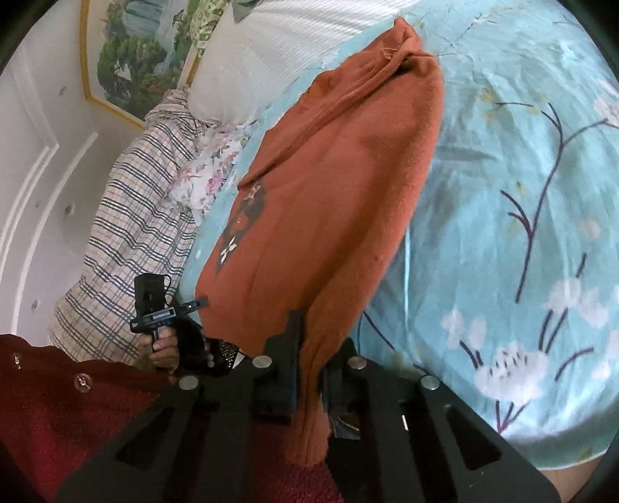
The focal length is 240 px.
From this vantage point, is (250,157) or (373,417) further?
(250,157)

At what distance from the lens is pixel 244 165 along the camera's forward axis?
27.58 inches

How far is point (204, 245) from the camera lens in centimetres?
64.6

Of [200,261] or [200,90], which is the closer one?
[200,261]

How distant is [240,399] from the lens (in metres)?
0.062

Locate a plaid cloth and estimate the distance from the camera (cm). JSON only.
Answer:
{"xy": [127, 240], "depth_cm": 66.3}

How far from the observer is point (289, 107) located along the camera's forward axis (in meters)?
0.560

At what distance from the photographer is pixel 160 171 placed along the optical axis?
0.794 metres

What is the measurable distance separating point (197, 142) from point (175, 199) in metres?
0.303

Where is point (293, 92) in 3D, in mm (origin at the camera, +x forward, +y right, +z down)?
(584, -41, -480)

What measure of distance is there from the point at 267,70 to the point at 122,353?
3.227 ft

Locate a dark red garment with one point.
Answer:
(77, 406)

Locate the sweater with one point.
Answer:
(341, 186)

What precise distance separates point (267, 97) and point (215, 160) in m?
0.317

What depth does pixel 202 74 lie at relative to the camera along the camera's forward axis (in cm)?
64.8

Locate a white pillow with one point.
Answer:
[262,50]

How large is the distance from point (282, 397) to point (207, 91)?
3.329ft

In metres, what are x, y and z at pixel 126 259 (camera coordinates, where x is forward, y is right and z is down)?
(0.648, -0.619, 0.015)

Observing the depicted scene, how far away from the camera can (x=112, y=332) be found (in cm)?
51.0

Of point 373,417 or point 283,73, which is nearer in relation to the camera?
point 373,417

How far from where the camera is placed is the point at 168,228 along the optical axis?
2.575 feet
